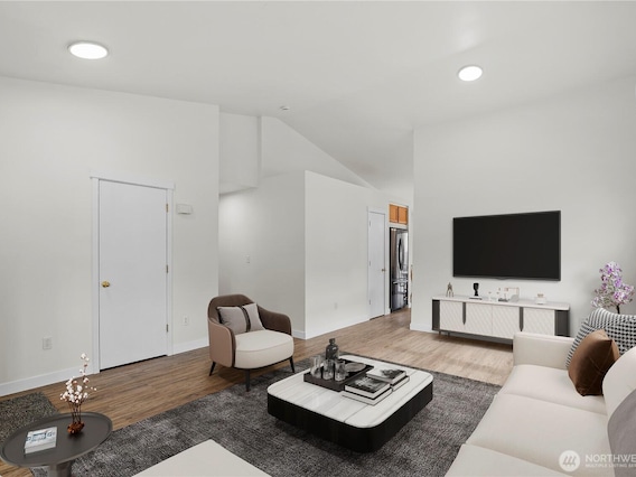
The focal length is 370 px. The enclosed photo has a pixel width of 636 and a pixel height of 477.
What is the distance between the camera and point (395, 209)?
7594mm

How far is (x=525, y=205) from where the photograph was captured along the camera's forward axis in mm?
4867

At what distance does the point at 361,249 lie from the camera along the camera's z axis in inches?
252

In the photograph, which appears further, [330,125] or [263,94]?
[330,125]

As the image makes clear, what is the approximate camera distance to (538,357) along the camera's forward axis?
2749 millimetres

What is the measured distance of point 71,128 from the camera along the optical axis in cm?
362

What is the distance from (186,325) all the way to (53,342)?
1.44 meters

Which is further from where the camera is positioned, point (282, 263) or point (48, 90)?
point (282, 263)

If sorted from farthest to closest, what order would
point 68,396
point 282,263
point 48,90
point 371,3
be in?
point 282,263 > point 48,90 > point 371,3 > point 68,396

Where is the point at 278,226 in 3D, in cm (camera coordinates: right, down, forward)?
(-61, -18, 556)

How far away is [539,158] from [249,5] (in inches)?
156

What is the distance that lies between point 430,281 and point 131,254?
13.5ft

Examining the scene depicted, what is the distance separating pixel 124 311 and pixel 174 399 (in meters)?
1.41

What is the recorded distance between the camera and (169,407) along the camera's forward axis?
294 cm

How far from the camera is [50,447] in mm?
1650

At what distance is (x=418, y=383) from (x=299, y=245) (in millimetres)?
2926

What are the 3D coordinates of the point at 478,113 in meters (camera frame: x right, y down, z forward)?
(2.20, -1.72, 5.16)

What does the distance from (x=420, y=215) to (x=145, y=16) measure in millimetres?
4365

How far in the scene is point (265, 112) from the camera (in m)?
5.43

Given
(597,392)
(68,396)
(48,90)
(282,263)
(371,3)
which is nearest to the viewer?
(68,396)

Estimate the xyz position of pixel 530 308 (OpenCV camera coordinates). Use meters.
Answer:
(2.54, 0.84, 4.54)

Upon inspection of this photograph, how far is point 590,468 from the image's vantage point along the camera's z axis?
57.8 inches
